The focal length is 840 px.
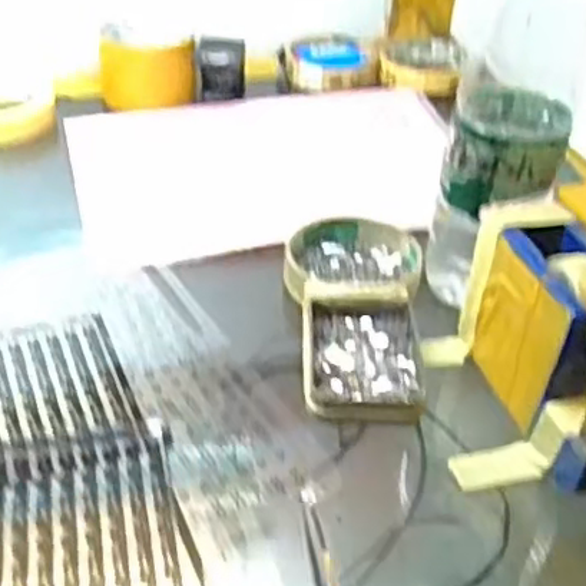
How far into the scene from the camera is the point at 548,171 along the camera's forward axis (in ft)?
1.464

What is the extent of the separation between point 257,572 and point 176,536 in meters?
0.038

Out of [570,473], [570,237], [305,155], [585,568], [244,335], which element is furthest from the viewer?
[305,155]

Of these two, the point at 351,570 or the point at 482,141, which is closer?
the point at 482,141

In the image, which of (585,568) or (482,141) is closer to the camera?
(482,141)

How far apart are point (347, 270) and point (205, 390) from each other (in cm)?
13.3

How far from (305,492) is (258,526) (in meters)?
0.028

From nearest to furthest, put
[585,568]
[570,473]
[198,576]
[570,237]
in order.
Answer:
[198,576] < [570,473] < [570,237] < [585,568]

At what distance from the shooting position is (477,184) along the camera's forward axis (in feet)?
1.474

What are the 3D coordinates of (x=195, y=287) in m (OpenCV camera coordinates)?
(-0.059, -0.003, 0.511)

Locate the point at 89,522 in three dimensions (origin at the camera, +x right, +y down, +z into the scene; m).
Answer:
(-0.088, 0.099, 0.353)

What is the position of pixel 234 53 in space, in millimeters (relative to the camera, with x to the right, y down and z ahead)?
(-48, -190, 691)

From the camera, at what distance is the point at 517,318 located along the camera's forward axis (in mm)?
406

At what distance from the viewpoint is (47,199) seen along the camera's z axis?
75.2 cm

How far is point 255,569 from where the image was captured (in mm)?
341

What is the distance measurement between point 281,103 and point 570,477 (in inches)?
17.33

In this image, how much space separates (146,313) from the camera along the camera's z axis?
47.4 centimetres

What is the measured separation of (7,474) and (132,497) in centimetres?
5.9

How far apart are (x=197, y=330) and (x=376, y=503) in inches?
7.87

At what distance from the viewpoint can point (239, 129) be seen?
685mm

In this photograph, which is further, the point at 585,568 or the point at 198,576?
the point at 585,568

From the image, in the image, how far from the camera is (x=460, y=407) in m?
0.616

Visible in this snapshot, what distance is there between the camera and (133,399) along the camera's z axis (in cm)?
41.6
